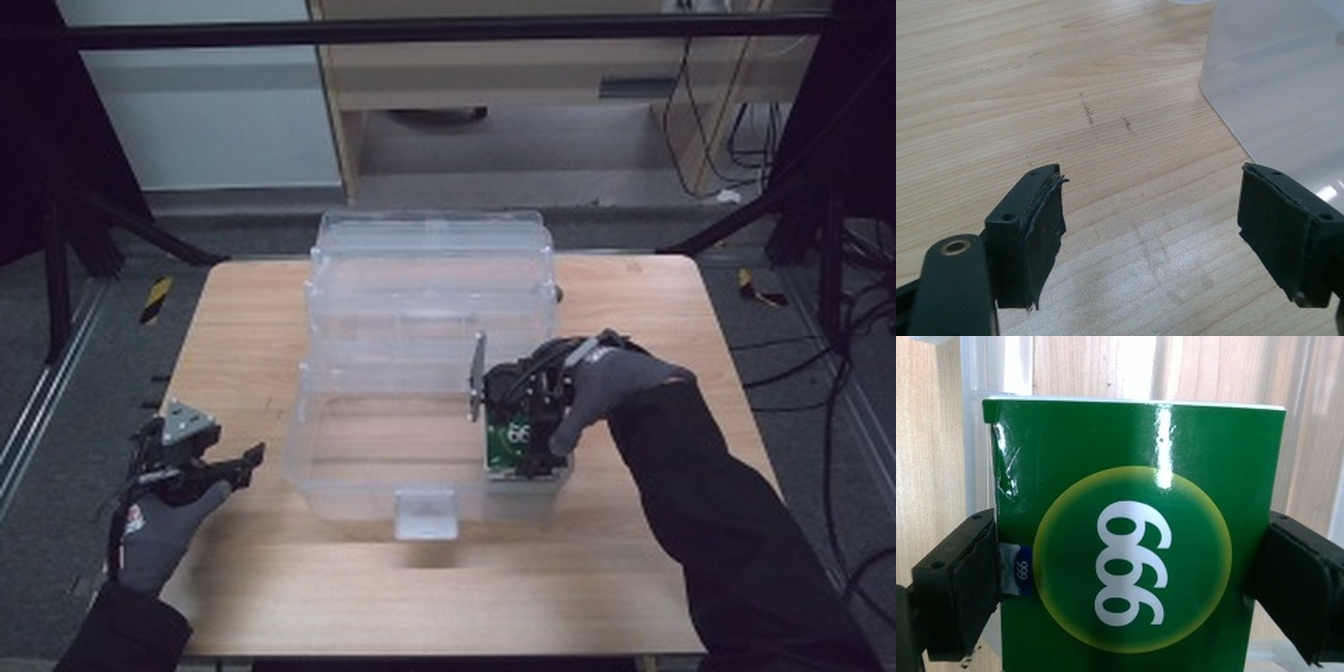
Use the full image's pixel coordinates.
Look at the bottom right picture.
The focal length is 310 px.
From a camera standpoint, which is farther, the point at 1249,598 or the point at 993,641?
the point at 993,641

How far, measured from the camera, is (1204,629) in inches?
3.45

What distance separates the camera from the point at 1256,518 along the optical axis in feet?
0.273

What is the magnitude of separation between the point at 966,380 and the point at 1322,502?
0.828 ft

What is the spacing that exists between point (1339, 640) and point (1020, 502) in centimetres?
8.0

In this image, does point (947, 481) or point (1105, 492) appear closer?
point (1105, 492)

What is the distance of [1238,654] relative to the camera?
0.300 ft

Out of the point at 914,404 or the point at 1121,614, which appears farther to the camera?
the point at 914,404

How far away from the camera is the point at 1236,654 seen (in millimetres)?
91

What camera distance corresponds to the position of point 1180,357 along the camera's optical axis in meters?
0.192

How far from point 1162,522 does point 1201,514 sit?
0.010 metres

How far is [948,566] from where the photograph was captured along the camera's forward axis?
0.197 feet

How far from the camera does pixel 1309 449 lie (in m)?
0.216

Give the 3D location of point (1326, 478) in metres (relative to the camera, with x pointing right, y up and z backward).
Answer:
(0.144, 0.018, -0.222)

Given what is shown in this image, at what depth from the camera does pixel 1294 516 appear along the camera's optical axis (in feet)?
0.736

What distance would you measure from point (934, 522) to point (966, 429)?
65 mm

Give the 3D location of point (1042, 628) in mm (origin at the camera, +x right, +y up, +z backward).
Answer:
(-22, -35, -85)
